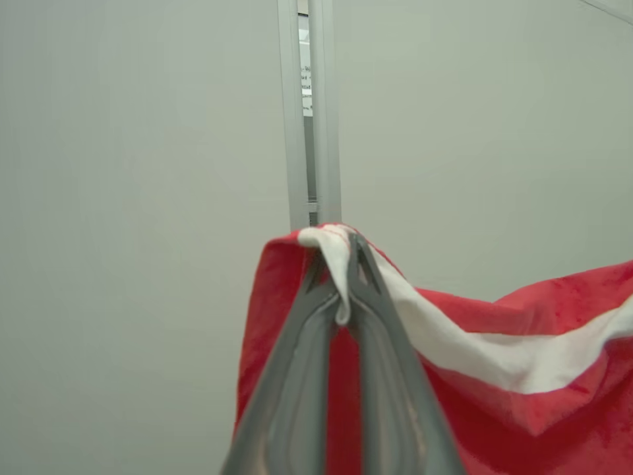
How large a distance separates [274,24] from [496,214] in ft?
1.771

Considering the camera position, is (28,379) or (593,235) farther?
(593,235)

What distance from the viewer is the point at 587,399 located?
0.162 metres

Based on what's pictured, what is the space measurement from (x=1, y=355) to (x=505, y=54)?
3.099 ft

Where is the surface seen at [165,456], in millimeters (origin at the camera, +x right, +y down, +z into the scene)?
(-199, 290, 434)

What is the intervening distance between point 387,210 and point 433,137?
0.168 meters

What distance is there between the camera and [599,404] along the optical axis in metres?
0.172

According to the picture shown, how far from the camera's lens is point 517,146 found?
65.2 centimetres

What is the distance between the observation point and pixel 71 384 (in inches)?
15.37

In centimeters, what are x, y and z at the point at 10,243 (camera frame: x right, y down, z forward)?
(-34.0, 0.6, 36.1)

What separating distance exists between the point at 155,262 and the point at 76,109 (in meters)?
0.202

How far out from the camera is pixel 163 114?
1.349 feet

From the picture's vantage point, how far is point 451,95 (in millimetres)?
580

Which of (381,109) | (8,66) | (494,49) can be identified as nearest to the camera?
(8,66)

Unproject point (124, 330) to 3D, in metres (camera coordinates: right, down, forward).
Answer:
(-0.238, 0.116, 0.409)

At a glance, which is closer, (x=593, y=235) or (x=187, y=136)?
(x=187, y=136)

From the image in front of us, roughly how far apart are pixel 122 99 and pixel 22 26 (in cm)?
12.6

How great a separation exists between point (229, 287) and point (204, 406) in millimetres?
164

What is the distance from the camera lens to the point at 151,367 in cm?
42.3

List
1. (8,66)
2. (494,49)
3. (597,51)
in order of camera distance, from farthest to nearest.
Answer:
(597,51), (494,49), (8,66)

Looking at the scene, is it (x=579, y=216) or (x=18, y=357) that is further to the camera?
(x=579, y=216)

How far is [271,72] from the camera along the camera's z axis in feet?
1.504

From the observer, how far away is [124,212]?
40.2 cm
